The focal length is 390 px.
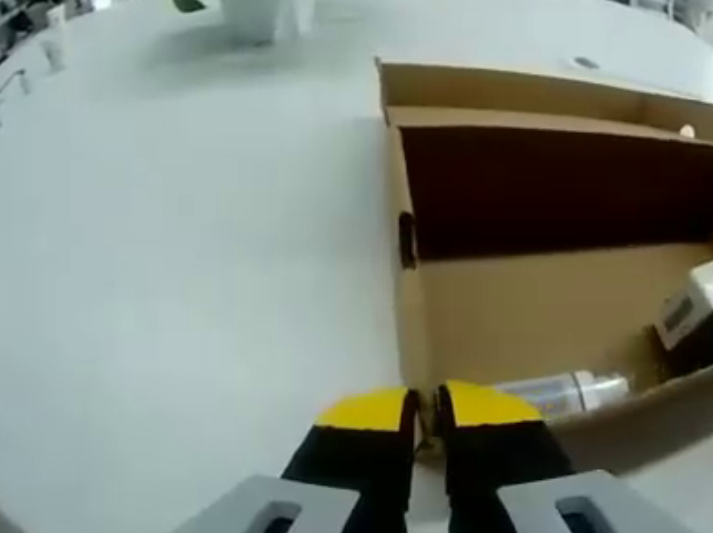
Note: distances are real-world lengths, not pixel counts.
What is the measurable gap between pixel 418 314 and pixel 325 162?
8.55 inches

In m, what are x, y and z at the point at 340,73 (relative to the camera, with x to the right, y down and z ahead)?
(-0.026, -0.220, 0.404)

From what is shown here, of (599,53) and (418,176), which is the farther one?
(599,53)

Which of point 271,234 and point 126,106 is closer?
point 271,234

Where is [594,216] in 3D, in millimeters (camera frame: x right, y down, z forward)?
(167, -32, 232)

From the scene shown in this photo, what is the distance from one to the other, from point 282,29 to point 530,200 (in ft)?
1.418

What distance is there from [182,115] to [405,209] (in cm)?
33.9

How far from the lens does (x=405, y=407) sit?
0.100m

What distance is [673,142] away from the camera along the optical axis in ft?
0.604

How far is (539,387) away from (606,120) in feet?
1.031

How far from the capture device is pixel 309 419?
194mm

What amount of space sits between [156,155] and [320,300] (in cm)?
23.8

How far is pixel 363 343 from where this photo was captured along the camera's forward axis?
0.715ft

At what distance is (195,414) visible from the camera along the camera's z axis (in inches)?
7.71

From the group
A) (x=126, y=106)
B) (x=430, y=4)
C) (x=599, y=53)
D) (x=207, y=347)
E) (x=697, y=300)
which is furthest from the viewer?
(x=430, y=4)

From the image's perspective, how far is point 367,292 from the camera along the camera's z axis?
23.7 centimetres

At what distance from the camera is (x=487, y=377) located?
0.195 metres

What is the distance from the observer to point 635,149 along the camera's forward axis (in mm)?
191

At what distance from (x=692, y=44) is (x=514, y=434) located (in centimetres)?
114.6

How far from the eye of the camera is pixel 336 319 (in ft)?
0.748

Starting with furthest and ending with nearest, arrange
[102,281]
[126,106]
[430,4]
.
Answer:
[430,4], [126,106], [102,281]

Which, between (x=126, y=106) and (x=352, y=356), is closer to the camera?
(x=352, y=356)

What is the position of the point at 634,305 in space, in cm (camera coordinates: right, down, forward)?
(18.4, 3.3, 20.9)
